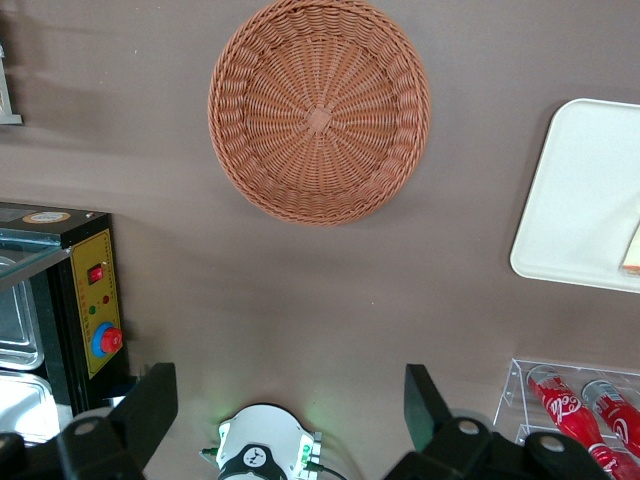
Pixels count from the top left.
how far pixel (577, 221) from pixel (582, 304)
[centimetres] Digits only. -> 14.5
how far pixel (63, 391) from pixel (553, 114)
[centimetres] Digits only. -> 84.3
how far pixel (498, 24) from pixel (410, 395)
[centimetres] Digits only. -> 53.7
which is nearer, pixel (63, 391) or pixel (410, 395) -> pixel (410, 395)
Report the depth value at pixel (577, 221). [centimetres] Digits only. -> 57.4
